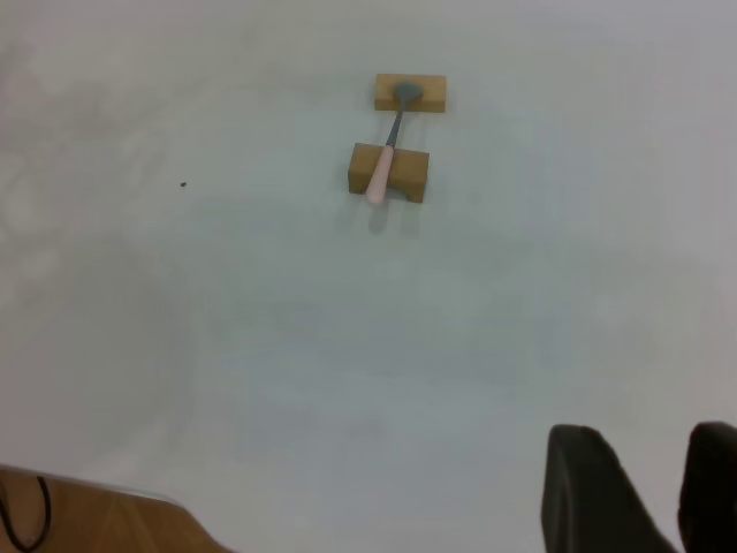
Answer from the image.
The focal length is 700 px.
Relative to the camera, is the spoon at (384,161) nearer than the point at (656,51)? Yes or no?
Yes.

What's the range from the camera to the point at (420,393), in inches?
About 18.6 in from the camera.

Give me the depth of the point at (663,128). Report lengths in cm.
The point at (663,128) sits about 59.1 cm away.

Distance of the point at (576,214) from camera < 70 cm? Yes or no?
Yes.

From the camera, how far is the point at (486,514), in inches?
Depth: 17.2 in.

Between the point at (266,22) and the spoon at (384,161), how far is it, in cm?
Approximately 21.3 cm.

